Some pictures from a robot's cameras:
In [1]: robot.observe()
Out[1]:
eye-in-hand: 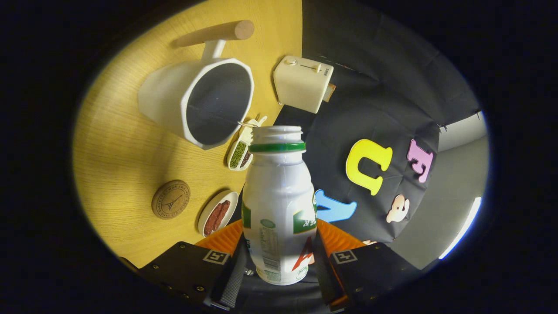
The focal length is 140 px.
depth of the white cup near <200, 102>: 10.9 centimetres
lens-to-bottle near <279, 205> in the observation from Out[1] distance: 8.3 centimetres
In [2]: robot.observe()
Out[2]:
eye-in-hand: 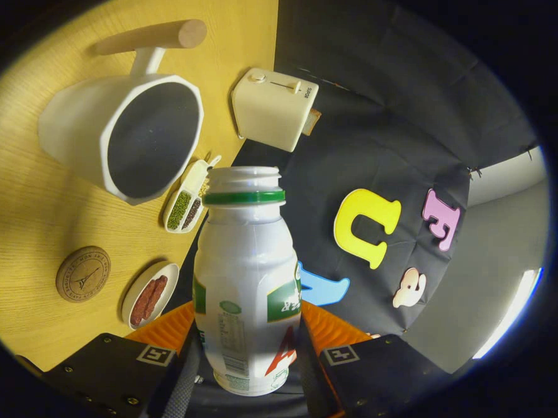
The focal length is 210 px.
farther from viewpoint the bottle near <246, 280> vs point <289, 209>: point <289, 209>
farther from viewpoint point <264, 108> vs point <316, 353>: point <264, 108>
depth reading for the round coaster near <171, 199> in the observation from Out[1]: 18.2 centimetres
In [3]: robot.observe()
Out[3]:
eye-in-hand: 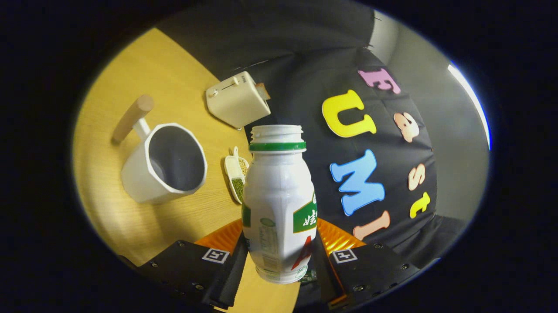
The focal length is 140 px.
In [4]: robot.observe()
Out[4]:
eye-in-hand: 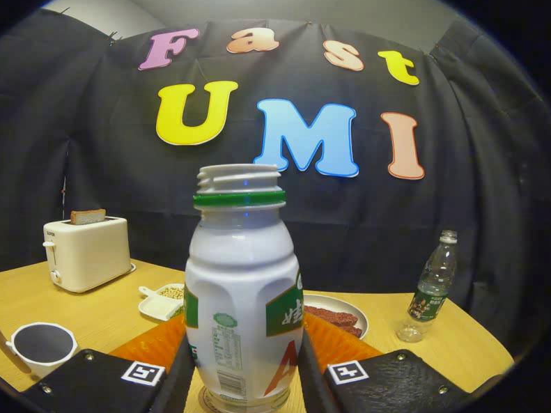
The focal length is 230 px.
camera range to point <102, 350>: 18.4 centimetres
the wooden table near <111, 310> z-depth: 30.3 centimetres
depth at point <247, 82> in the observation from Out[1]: 9.8 centimetres
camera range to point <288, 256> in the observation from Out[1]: 8.8 centimetres
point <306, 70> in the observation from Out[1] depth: 31.8 centimetres
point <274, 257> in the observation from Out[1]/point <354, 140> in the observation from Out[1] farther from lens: point <354, 140> in the observation from Out[1]
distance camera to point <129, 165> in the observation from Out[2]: 9.9 centimetres
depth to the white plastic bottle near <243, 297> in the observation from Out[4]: 7.9 centimetres
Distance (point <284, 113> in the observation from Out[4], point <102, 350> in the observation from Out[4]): 86.3 centimetres
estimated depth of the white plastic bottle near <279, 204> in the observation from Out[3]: 8.2 centimetres
